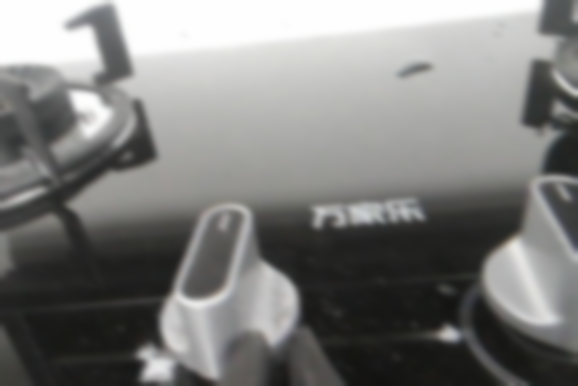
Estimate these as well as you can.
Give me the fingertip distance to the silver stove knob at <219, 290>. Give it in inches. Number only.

1.0

